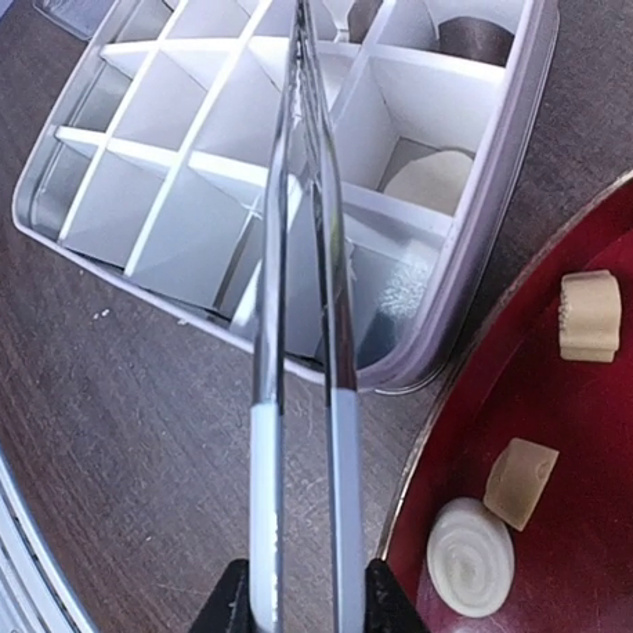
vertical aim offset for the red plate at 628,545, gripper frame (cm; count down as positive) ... 1.8
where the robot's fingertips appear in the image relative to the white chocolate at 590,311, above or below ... below
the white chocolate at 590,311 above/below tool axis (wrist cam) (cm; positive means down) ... -4.8
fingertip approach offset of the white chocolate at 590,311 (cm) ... 3.8
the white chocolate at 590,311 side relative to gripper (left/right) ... right
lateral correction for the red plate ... right
